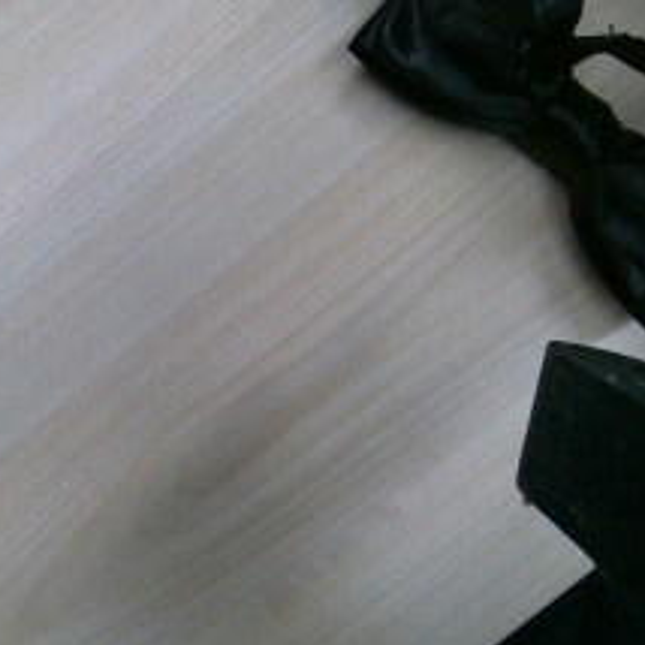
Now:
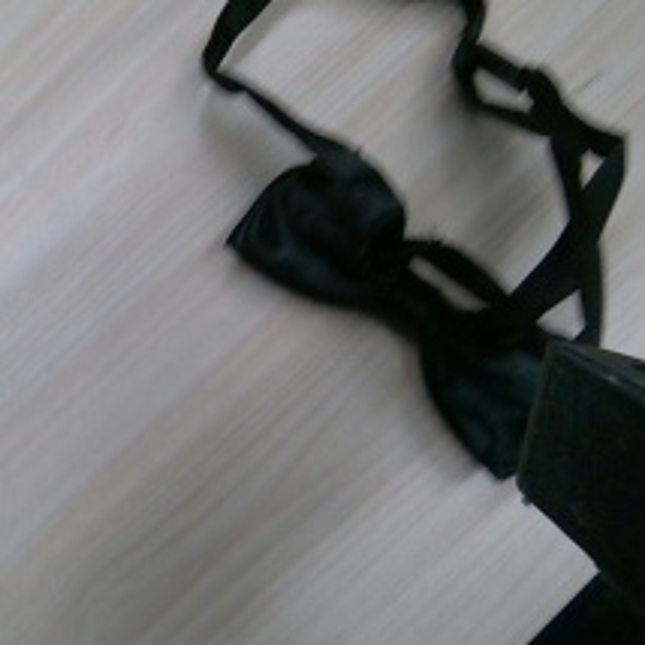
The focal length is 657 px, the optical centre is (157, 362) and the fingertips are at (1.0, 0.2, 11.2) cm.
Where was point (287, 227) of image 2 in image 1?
[423, 29]
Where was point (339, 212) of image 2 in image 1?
[492, 7]
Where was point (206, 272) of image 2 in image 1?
[322, 83]
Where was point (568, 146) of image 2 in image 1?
out of view
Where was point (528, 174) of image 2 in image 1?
out of view
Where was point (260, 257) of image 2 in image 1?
[390, 63]
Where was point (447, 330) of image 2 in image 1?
[612, 156]
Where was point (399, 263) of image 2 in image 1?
[562, 71]
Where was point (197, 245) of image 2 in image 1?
[313, 52]
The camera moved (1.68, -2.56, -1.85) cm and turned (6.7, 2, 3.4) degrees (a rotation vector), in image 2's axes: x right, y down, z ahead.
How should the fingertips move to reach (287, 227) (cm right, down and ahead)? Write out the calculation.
Match in image 1: (423, 29)
Lens distortion: small
Without the rotation = (423, 29) rotated by (-6.7, -2, -3.4) degrees = (367, 111)
Shift in y = 111 - 227 = -116 px
Pixels from centre = 111 - 362 = -251 px
Depth = (focal length · move down - pixels from centre · move ahead) / shift = (657 · (-2.56) - (-251) · (-1.85)) / (-116) = (-1681.92 - 464.35) / (-116) = -2146.27 / (-116) = 18.5 cm
Right of the camera = (x - centre x) · depth / focal length = (287 - 157) · 18.5 / 657 = 3.7 cm
Down from the camera = (y - centre y) · depth / focal length = (227 - 362) · 18.5 / 657 = -3.8 cm
From the fingertips = (right, down, depth) - fingertips = (3.7, -3.8, 18.5) - (1.0, 0.2, 11.2) = (2.7, -4.0, 7.3) cm
Between the fingers? no
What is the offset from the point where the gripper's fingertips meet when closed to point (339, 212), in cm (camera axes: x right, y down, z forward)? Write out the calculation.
Match in image 1: (492, 7)
Lens distortion: small
Without the rotation = (492, 7) rotated by (-6.7, -2, -3.4) degrees = (429, 89)
Shift in y = 89 - 212 = -123 px
Pixels from centre = 89 - 362 = -273 px
Depth = (focal length · move down - pixels from centre · move ahead) / shift = (657 · (-2.56) - (-273) · (-1.85)) / (-123) = (-1681.92 - 505.05) / (-123) = -2186.97 / (-123) = 17.8 cm
Right of the camera = (x - centre x) · depth / focal length = (339 - 157) · 17.8 / 657 = 4.9 cm
Down from the camera = (y - centre y) · depth / focal length = (212 - 362) · 17.8 / 657 = -4.1 cm
From the fingertips = (right, down, depth) - fingertips = (4.9, -4.1, 17.8) - (1.0, 0.2, 11.2) = (3.9, -4.3, 6.6) cm
Between the fingers? no
